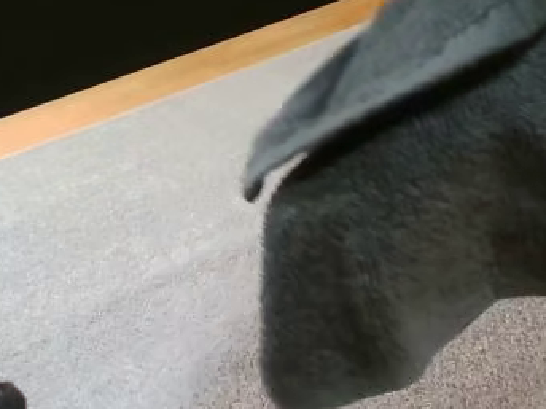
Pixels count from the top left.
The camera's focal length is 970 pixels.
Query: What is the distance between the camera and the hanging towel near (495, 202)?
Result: 0.288 meters
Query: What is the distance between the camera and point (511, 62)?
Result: 0.276 meters
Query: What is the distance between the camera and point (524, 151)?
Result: 0.281 meters
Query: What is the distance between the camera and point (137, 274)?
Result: 0.572 meters
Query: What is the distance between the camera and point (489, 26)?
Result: 0.275 meters
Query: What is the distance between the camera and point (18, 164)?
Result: 0.673 meters
